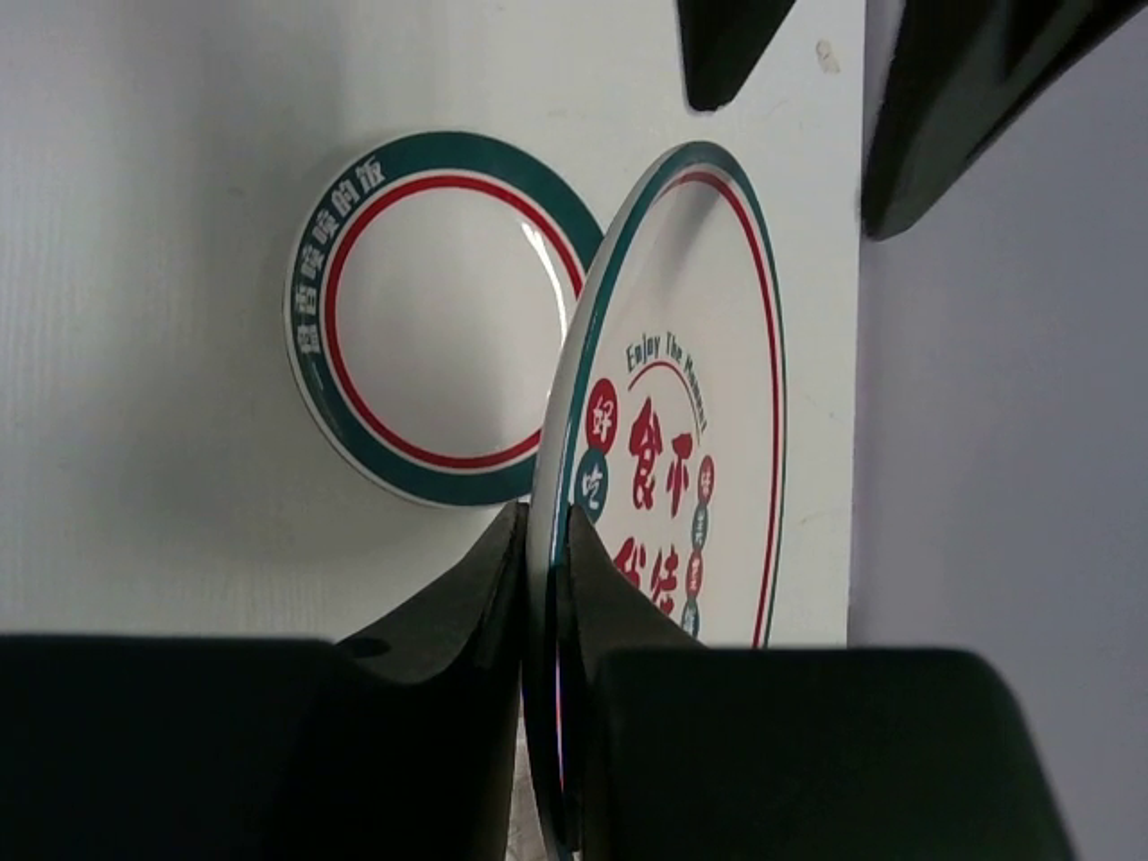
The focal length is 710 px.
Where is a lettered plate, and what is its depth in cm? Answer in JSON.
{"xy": [443, 252], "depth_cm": 37.2}
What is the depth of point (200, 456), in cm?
32.4
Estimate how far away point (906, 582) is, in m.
0.595
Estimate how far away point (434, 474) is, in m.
0.370
